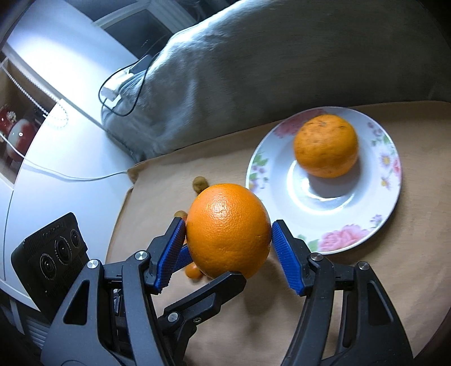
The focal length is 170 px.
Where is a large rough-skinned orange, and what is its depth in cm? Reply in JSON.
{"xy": [227, 220], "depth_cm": 10.2}
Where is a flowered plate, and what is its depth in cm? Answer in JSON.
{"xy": [335, 214], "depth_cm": 14.8}
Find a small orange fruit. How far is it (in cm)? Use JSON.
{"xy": [326, 142], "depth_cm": 13.9}
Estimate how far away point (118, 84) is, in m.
0.29
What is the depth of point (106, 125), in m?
0.40
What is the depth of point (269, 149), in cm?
22.2
